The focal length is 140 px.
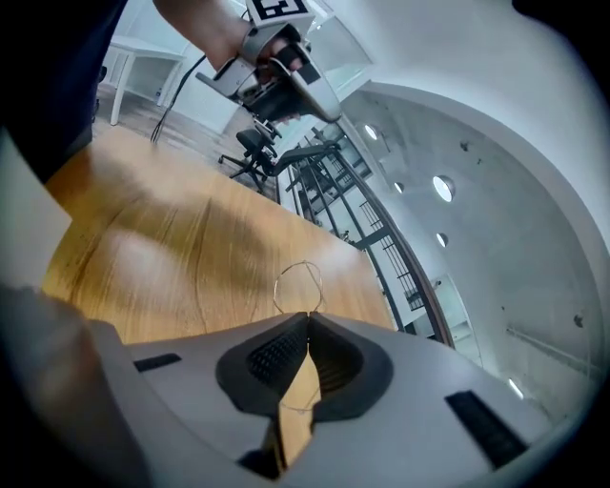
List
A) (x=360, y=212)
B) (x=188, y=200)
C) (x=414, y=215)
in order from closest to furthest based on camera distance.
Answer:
(x=188, y=200)
(x=414, y=215)
(x=360, y=212)

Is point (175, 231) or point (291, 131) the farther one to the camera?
point (291, 131)

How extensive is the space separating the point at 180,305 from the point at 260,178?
201.5 cm

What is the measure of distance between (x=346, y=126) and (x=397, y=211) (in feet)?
14.258

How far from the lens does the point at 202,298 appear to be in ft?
0.478

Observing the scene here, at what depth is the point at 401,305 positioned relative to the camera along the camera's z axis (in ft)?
16.633

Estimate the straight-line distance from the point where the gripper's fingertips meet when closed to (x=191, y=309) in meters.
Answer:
0.130

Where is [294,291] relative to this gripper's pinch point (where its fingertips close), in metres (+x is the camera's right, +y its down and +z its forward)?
(-0.017, 0.040, 0.159)

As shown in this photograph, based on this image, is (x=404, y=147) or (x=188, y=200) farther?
(x=404, y=147)

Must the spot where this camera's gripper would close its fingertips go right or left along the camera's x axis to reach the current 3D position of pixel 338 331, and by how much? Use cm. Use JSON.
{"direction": "right", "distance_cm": 2.4}

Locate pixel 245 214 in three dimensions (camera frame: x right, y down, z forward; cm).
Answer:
(-12.3, -5.4, 27.0)

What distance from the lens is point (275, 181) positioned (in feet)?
7.038

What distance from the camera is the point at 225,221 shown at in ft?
0.744

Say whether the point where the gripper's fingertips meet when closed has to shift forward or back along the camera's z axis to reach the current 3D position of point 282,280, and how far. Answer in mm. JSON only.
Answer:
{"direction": "forward", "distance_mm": 151}

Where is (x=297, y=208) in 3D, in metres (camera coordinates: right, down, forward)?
(-0.138, -0.488, 2.029)

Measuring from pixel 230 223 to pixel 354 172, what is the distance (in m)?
1.269

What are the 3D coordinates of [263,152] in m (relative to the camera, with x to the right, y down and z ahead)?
(-0.461, -0.948, 1.338)

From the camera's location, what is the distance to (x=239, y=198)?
0.912 feet

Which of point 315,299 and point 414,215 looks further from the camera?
point 414,215

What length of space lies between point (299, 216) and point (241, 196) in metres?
0.186

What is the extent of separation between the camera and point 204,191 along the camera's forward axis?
22.0 cm

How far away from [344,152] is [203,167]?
24.675 feet

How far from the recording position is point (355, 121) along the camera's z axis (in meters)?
3.890

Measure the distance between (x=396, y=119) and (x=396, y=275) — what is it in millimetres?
6015

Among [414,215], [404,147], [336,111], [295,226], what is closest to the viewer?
[336,111]

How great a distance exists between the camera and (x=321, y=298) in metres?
0.305

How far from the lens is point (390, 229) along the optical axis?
2.826 ft
